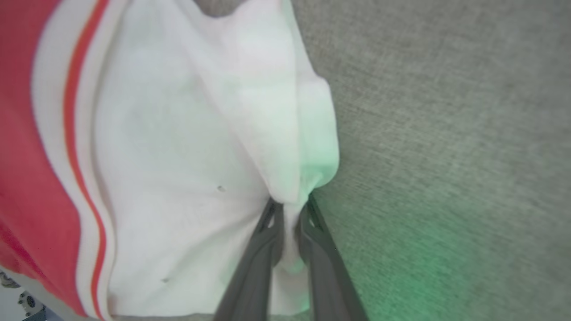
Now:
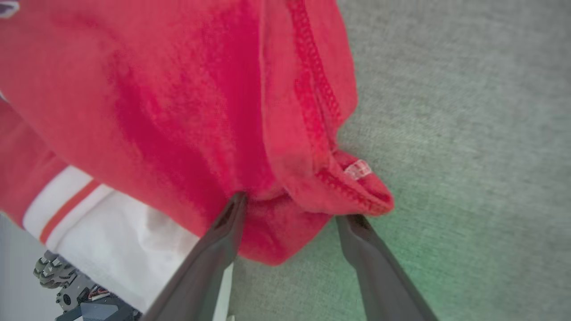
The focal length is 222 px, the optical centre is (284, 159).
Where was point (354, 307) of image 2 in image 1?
out of view
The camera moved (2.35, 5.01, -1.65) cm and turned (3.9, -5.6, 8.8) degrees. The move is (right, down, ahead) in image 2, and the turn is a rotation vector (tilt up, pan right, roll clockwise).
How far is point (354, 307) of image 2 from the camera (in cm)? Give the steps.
Same point in image 1: out of view, so can't triangulate
Depth by eye: about 9.4 cm
